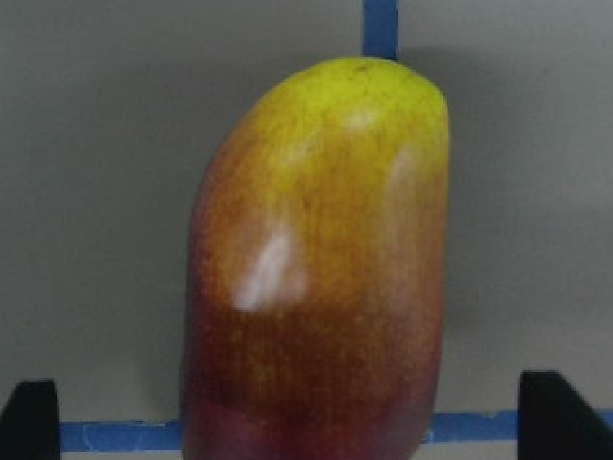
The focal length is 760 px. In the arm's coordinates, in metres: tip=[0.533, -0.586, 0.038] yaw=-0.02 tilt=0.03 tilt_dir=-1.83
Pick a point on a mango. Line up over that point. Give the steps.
Mango: pixel (315, 242)
Where the gripper would land: (281, 376)
Gap right in the picture ≈ 0.008 m
Gap up in the picture ≈ 0.030 m
Picture right, in the arm's axes = (cos(yaw), sin(yaw)) = (cos(-0.02), sin(-0.02)) = (1.000, -0.020)
Picture up, in the arm's axes = (-sin(yaw), cos(yaw)) = (0.020, 1.000)
Move = gap right × picture right + gap up × picture up = 0.008 × (1.000, -0.020) + 0.030 × (0.020, 1.000) = (0.009, 0.030) m
Target = tip + move = (0.533, -0.586) + (0.009, 0.030) = (0.542, -0.556) m
Distance to move = √(0.009² + 0.030²) = 0.031 m
Lined up to begin with (within 0.02 m)? 0.031 ≥ 0.02, so no
